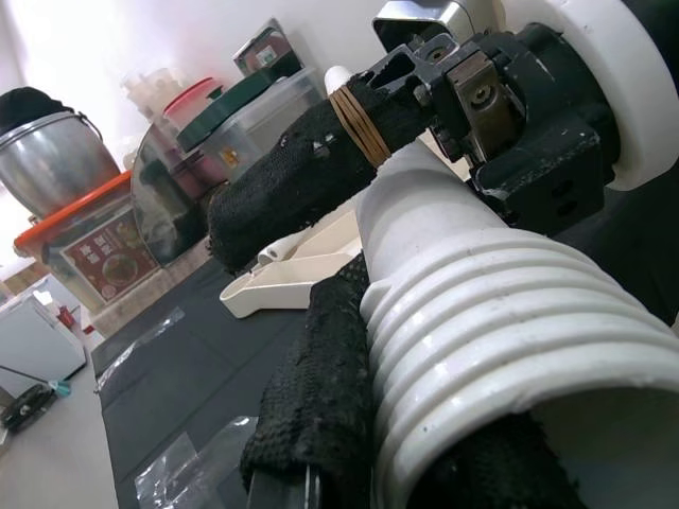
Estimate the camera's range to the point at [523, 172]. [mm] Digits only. 99
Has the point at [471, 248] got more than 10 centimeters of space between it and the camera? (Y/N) N
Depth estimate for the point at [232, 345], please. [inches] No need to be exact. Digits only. 21
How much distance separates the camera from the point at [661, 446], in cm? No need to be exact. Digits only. 7
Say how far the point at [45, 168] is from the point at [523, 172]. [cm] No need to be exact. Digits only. 126
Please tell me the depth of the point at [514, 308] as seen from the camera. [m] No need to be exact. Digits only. 0.07
